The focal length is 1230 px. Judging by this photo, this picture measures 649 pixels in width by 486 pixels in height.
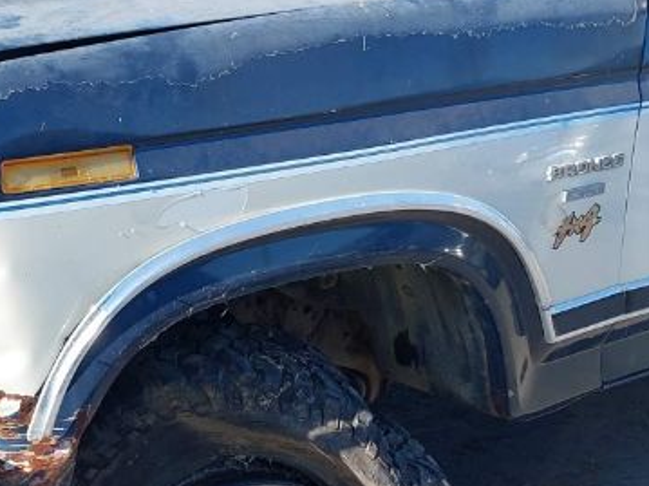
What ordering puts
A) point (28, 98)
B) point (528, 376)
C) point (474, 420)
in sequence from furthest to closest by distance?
point (474, 420) → point (528, 376) → point (28, 98)

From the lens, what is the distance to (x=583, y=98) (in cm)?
281

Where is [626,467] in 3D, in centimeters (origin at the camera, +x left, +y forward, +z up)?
(-99, 419, -74)

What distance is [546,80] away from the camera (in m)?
2.74

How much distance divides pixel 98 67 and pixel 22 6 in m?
0.35

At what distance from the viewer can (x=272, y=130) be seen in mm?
2305

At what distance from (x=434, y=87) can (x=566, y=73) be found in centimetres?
39

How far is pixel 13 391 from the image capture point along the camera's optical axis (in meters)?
2.08

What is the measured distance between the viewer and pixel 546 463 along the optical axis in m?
4.18

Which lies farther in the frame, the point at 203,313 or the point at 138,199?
the point at 203,313

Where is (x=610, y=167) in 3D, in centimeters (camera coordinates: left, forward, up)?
(-64, 290, 17)

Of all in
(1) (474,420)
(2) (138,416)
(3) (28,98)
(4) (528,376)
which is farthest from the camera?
(1) (474,420)

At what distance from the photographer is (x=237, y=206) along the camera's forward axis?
2.27m

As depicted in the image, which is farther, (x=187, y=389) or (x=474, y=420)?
(x=474, y=420)

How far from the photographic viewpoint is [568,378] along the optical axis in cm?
304

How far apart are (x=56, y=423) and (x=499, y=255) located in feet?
3.57

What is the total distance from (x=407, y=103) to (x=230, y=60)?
1.38 feet

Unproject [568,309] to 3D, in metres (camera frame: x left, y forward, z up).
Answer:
(-0.56, 2.94, -0.16)

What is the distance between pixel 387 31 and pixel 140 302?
75 centimetres

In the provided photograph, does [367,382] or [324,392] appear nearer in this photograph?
[324,392]

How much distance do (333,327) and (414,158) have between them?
76cm

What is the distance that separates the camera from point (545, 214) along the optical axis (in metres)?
2.80

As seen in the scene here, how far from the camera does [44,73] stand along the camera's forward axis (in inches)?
80.6
